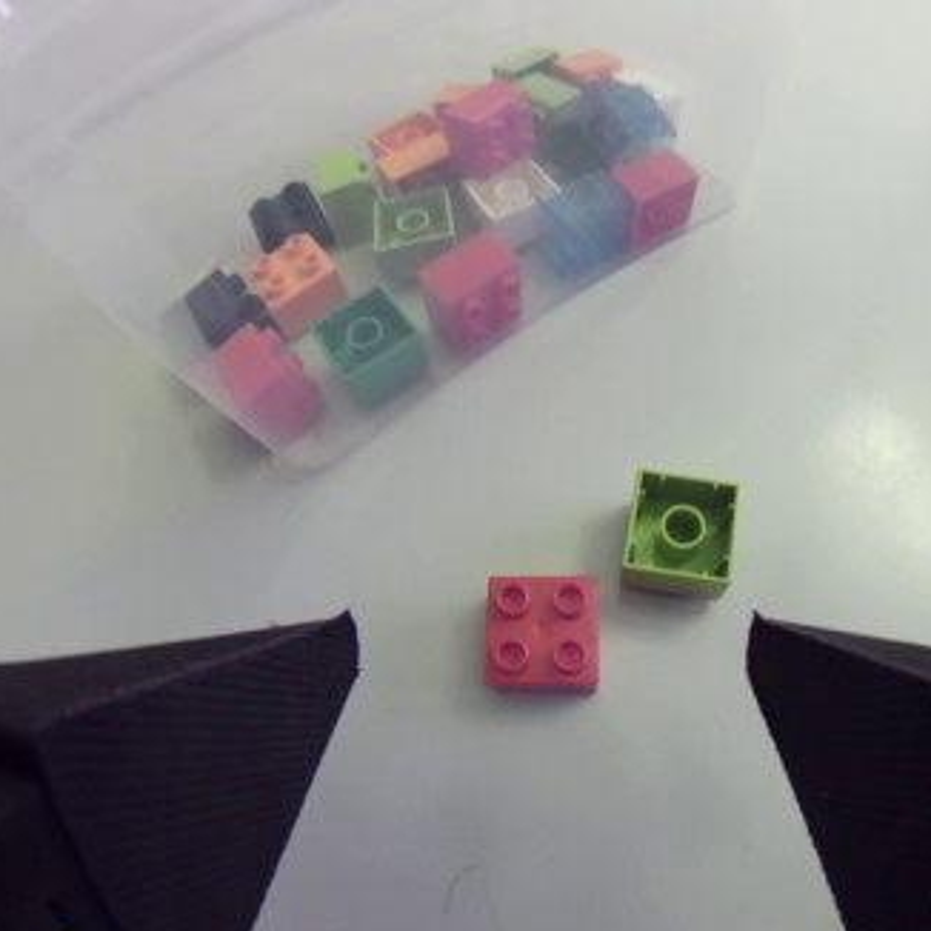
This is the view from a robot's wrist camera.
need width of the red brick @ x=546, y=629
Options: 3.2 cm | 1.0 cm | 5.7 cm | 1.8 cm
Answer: 3.2 cm
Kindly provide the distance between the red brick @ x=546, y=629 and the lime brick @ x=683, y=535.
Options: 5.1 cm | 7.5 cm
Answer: 5.1 cm
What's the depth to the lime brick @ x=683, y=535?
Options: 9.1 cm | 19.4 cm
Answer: 19.4 cm
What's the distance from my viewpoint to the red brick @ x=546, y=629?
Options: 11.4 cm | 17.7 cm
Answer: 17.7 cm
